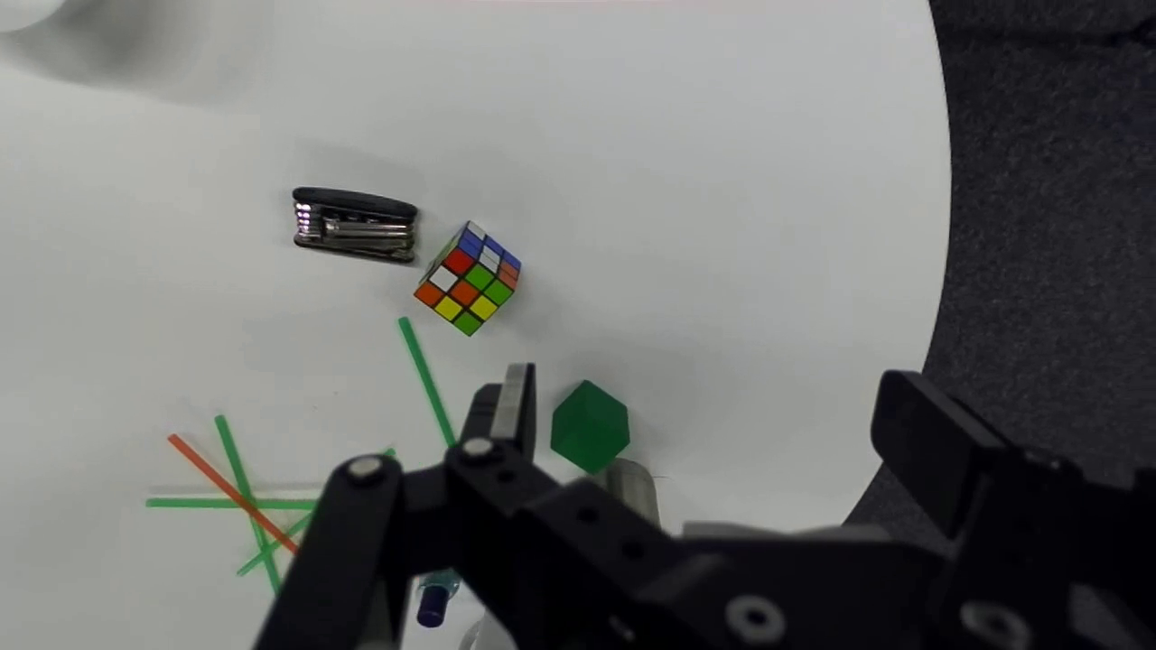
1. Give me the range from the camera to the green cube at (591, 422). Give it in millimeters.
Close to 555 mm.
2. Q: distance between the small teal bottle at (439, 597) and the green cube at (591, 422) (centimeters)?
roughly 21.5 cm
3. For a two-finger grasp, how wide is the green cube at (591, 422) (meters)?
About 0.070 m across.
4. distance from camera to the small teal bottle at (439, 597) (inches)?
Looks like 23.4 in.
